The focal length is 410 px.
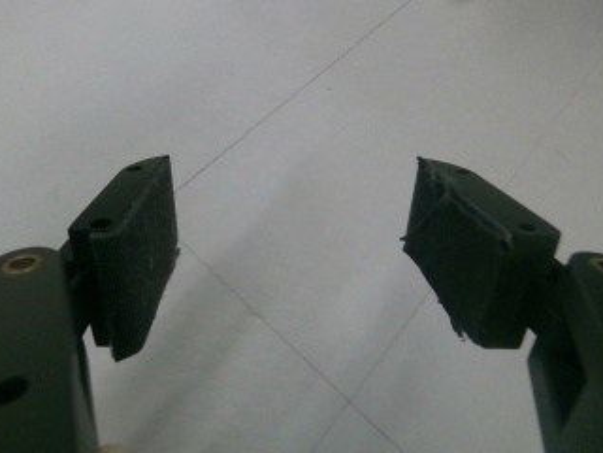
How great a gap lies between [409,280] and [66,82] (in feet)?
0.51

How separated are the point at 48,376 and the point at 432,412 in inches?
4.71

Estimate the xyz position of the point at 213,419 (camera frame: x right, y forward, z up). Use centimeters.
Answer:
(-2.6, 12.0, -5.8)

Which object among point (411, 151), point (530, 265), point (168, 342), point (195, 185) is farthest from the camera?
point (411, 151)

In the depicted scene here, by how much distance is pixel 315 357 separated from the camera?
13.4 cm

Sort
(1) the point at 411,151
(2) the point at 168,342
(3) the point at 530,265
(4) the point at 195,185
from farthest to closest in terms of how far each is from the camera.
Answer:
(1) the point at 411,151, (4) the point at 195,185, (2) the point at 168,342, (3) the point at 530,265

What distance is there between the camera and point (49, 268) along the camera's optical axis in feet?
0.23

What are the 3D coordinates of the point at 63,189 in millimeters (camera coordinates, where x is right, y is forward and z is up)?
(-86, 140, 13)

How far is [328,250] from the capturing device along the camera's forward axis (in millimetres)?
149

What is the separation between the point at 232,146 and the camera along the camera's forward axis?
0.16 metres

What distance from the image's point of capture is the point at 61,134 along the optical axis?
148mm

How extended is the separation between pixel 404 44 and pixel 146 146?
131 mm

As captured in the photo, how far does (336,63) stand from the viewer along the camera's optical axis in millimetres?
187

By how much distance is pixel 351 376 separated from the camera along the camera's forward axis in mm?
134

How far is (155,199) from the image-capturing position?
0.307ft

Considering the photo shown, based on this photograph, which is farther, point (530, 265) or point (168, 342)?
point (168, 342)

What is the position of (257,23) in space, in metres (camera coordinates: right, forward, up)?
(-0.021, 0.188, 0.095)

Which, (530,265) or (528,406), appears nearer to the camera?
(530,265)

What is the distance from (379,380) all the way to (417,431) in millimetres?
18

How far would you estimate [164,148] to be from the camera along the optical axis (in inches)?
6.04

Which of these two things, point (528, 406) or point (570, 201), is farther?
point (570, 201)

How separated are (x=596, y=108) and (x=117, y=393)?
237 millimetres

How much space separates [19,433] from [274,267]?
0.336 feet
